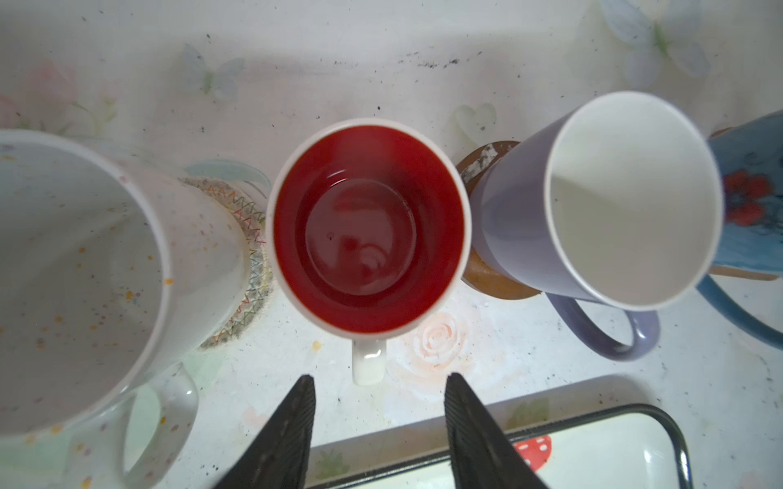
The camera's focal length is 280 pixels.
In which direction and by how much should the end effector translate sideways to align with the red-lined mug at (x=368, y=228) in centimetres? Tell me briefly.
Best guess: 0.7 centimetres left.

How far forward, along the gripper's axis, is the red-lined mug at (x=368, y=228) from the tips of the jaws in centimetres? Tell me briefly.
10.8 centimetres from the fingertips.

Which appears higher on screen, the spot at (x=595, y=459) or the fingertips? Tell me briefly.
In the photo, the fingertips appear higher than the spot at (x=595, y=459).

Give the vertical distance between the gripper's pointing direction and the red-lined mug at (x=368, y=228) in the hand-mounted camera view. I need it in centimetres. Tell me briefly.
0.8 centimetres up relative to the gripper axis.

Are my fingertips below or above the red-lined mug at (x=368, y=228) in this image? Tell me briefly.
The fingertips appear below the red-lined mug at (x=368, y=228) in the image.

